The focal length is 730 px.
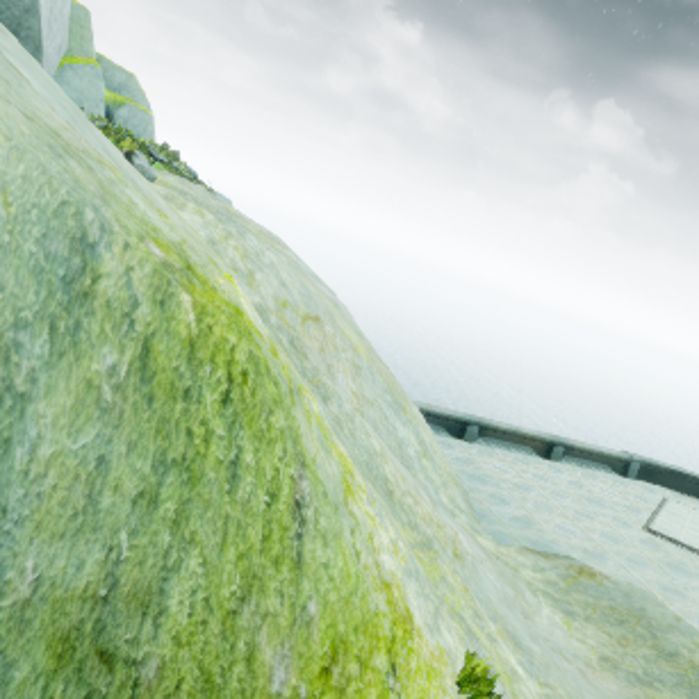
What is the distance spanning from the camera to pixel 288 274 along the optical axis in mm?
15632

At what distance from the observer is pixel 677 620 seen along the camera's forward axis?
13584 millimetres

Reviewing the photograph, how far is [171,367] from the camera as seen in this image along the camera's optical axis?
4.39 m

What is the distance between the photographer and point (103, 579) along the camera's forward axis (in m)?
3.98

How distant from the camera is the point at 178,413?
4.36 m

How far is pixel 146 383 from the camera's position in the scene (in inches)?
170

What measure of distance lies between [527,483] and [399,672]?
1792 cm

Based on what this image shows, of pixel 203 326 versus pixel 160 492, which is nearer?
pixel 160 492

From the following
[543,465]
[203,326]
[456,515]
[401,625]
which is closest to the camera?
[203,326]

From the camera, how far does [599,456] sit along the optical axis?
26.8m

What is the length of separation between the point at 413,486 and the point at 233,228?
712cm

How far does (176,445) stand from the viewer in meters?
4.31

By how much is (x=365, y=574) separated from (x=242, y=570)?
3.90 ft

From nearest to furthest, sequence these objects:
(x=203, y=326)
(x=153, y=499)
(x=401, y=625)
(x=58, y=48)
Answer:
1. (x=153, y=499)
2. (x=203, y=326)
3. (x=401, y=625)
4. (x=58, y=48)

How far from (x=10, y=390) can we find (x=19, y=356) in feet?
0.58

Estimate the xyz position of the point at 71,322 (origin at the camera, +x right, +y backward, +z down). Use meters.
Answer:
(-1.40, -4.15, -0.10)

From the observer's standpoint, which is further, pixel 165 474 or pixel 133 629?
pixel 165 474

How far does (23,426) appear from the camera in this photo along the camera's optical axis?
396 cm

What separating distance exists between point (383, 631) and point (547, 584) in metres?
9.90

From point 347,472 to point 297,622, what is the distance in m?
1.60

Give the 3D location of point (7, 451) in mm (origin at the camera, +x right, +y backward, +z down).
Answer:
(-1645, -3912, 548)

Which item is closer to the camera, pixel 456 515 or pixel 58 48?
pixel 456 515

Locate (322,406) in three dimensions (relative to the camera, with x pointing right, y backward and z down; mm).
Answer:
(-238, -7859, 653)
